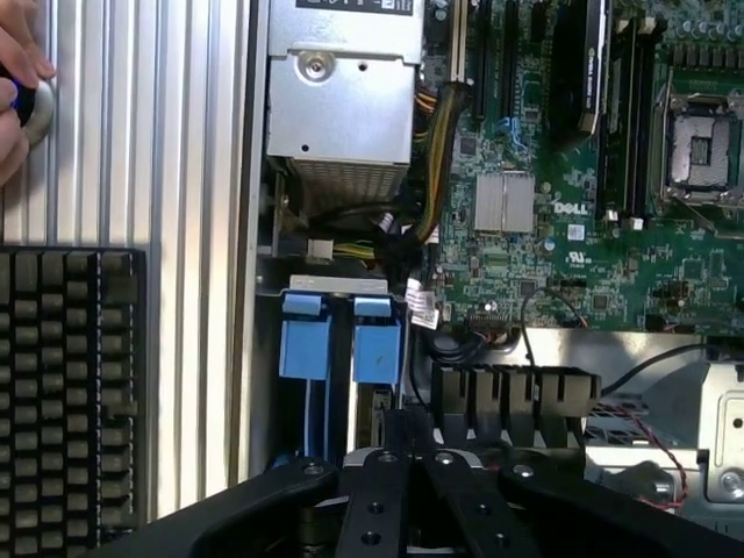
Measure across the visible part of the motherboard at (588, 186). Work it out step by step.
Physical size ~ 19.7 cm
Endpoints: (588, 50), (588, 327)
Apparent size = 327 - 50 = 277 px
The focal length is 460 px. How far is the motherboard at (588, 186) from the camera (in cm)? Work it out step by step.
Depth = focal length * physical size / apparent size = 460 * 19.7 / 277 = 32.7 cm
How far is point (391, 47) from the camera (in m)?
0.197
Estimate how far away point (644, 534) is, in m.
0.077
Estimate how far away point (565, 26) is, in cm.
31.2
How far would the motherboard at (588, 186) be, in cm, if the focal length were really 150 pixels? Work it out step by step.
Depth = focal length * physical size / apparent size = 150 * 19.7 / 277 = 10.7 cm
